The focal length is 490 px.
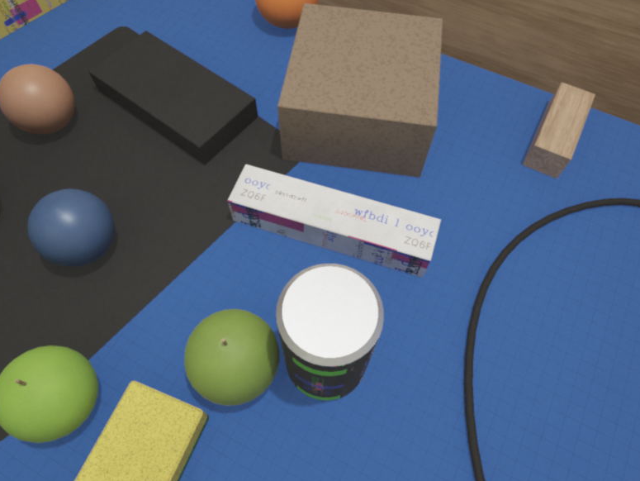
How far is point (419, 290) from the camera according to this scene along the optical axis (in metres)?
0.433

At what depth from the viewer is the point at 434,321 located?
0.419 m

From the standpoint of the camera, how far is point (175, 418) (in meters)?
0.355

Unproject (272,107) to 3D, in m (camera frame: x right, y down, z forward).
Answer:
(-0.052, -0.144, 0.530)

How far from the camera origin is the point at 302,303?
0.973 ft

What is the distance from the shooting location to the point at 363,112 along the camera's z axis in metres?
0.426

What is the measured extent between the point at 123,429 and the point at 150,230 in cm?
18.1

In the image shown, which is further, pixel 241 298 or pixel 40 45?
pixel 40 45

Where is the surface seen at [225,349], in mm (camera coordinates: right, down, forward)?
(-66, 76, 340)

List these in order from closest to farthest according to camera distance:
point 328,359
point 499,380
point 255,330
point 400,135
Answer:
point 328,359 < point 255,330 < point 499,380 < point 400,135

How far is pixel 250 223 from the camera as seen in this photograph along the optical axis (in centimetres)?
45.6

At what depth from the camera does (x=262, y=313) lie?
421 millimetres

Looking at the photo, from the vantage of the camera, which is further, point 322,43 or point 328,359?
point 322,43

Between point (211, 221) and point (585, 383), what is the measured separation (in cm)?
35.2

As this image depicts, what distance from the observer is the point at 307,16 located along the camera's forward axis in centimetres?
48.4

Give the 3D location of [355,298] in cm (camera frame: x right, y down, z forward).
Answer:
(2.2, 3.6, 29.8)

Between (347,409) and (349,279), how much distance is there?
13.6 cm

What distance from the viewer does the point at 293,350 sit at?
28.7 cm

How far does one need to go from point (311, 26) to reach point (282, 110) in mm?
106

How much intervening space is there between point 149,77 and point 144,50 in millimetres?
40

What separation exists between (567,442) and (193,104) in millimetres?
449

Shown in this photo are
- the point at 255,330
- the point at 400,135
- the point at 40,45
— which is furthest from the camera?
the point at 40,45
